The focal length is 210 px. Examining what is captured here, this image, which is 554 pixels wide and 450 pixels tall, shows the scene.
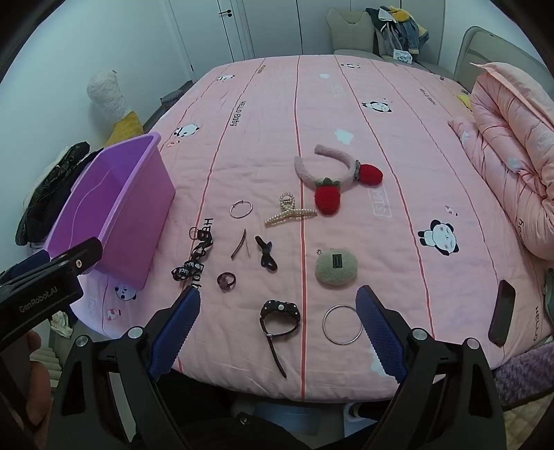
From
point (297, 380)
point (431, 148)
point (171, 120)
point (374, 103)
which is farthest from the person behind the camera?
point (171, 120)

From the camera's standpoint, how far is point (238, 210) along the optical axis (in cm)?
48.7

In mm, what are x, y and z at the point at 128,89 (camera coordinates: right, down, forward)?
(-1605, -1573, 1435)

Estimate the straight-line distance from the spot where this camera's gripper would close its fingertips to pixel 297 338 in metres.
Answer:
0.250

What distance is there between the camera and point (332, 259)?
360 millimetres

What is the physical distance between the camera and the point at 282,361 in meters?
0.318

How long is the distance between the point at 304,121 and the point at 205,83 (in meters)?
0.811

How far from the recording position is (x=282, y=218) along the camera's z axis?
0.459 m

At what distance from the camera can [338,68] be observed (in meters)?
0.912

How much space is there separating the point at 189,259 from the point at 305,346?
0.977 feet

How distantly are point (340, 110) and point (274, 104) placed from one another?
257 millimetres

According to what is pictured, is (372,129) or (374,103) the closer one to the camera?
(372,129)

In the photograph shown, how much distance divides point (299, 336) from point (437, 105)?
1.176m

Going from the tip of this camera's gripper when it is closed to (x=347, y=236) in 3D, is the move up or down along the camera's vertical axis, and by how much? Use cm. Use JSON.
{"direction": "up", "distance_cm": 3.7}

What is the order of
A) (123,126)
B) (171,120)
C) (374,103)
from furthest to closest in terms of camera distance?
1. (123,126)
2. (171,120)
3. (374,103)

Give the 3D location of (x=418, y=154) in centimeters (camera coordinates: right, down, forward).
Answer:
(43.5, -25.3, 52.0)

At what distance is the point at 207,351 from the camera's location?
33.4 cm

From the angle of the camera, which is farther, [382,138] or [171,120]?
[171,120]

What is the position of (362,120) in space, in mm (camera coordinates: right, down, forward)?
(290, -404, 620)

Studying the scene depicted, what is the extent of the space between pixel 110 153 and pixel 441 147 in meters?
1.050

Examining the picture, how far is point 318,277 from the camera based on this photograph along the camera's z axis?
14.62 inches

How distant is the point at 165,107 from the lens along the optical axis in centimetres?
166.1

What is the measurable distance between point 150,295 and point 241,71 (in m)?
1.302

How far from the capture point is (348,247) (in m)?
0.407

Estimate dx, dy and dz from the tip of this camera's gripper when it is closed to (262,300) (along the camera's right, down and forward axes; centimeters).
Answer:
(-3.1, 8.1, 24.7)

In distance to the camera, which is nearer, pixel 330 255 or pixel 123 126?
pixel 330 255

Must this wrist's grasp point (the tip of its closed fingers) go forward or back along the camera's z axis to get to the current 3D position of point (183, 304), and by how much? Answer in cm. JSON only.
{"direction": "back", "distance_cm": 3.2}
